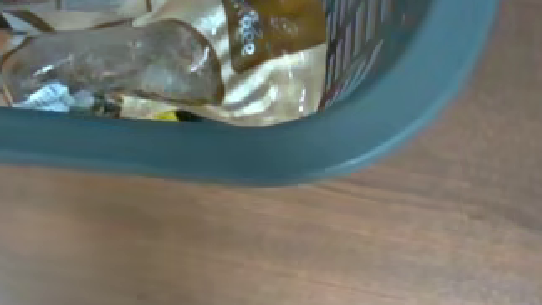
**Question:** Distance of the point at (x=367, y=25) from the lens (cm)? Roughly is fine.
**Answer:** 24 cm

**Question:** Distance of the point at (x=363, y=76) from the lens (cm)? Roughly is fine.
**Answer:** 17 cm

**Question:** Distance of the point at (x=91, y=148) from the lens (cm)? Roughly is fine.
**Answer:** 15 cm

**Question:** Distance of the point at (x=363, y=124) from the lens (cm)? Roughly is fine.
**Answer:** 16 cm

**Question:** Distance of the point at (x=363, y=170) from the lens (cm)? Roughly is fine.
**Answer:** 43 cm

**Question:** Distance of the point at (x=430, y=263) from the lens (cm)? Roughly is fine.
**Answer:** 42 cm

